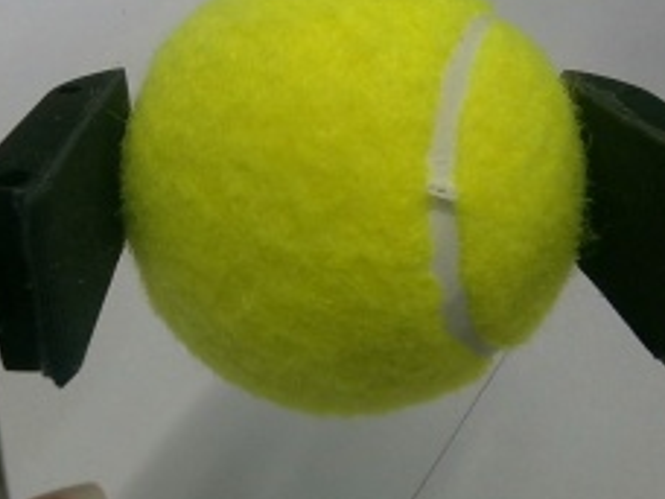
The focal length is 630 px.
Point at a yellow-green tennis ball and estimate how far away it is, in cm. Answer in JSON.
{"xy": [354, 153], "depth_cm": 7.7}
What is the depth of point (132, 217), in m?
0.095
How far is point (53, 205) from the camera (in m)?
0.078
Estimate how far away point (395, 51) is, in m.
0.081
